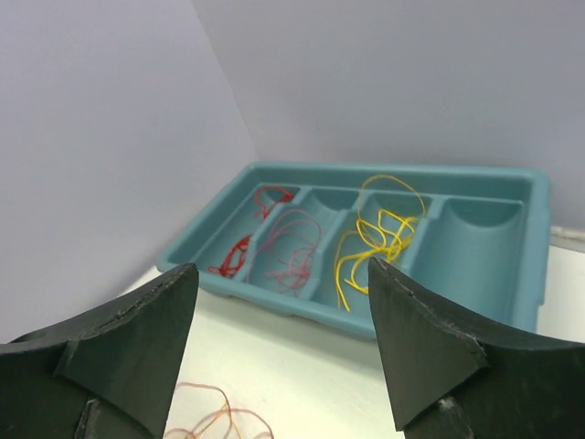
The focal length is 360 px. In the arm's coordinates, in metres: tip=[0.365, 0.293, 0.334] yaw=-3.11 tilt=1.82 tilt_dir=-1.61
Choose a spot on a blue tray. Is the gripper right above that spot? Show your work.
Blue tray: at (478, 251)
Spot straight below the gripper: below the picture
Gap right in the picture ≈ 0.187 m
Gap up in the picture ≈ 0.274 m
Picture right, in the arm's axes = (cos(yaw), sin(yaw)) = (cos(-3.11), sin(-3.11)) = (-1.000, -0.032)
Picture up, in the arm's axes = (-sin(yaw), cos(yaw)) = (0.032, -1.000)
Move = gap right × picture right + gap up × picture up = 0.187 × (-1.000, -0.032) + 0.274 × (0.032, -1.000) = (-0.178, -0.280) m
Goal = tip + move = (0.365, 0.293) + (-0.178, -0.280) = (0.187, 0.013) m
Distance to move = √((-0.178)² + (-0.280)²) = 0.332 m
Lined up (within 0.02 m)? 0.332 ≥ 0.02, so no
